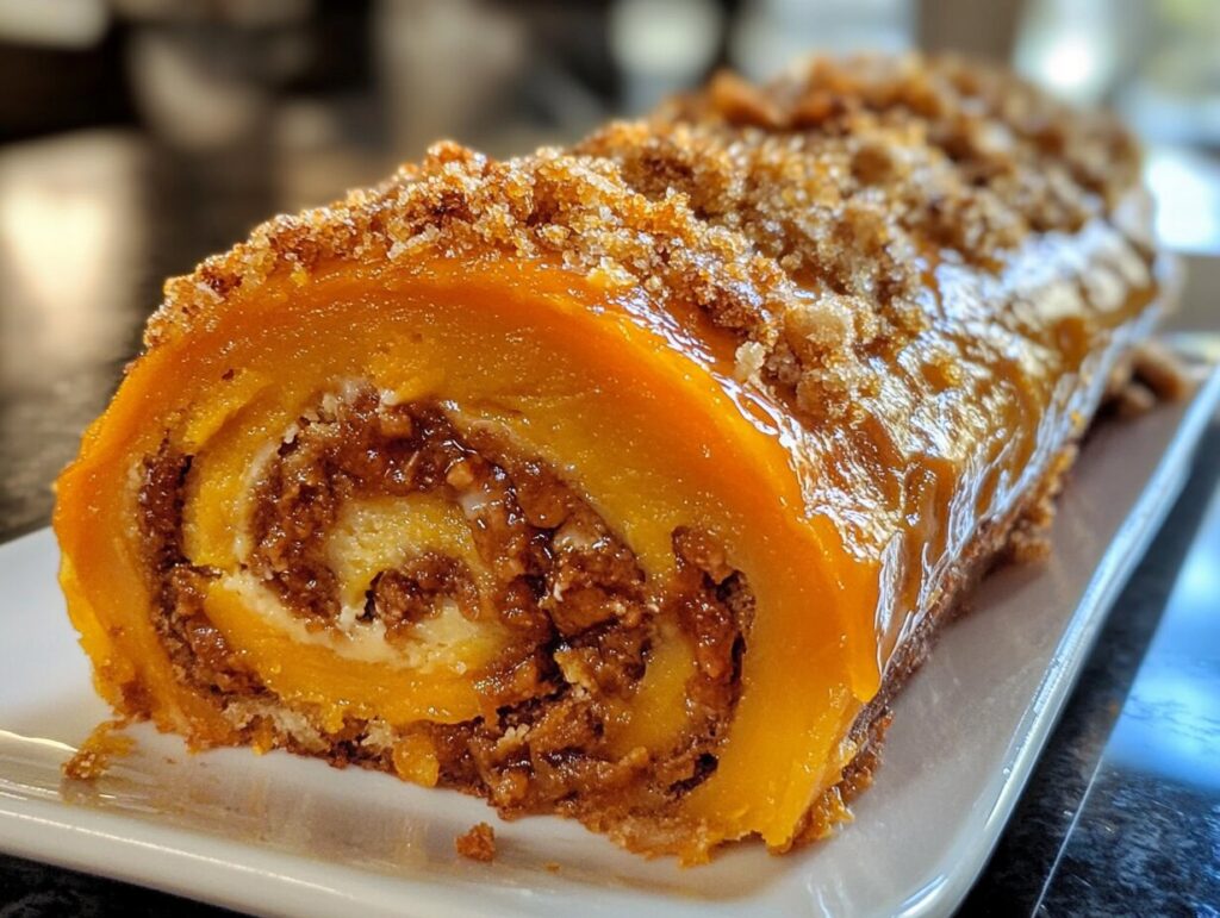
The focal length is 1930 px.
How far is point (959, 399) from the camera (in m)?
0.305
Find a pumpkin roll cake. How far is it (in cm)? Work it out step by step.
Location: (618, 450)
Edge pixels: (81, 638), (1149, 254)
Span in pixels = sqrt((1149 - 81)**2 + (638 - 254)**2) = 1135 px
Real span ~ 16.5 cm
Distance from the camera = focal length * real span / span in pixels = 1930 * 16.5 / 1135 = 28.1 cm
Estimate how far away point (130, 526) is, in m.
0.288
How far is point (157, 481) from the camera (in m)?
0.286
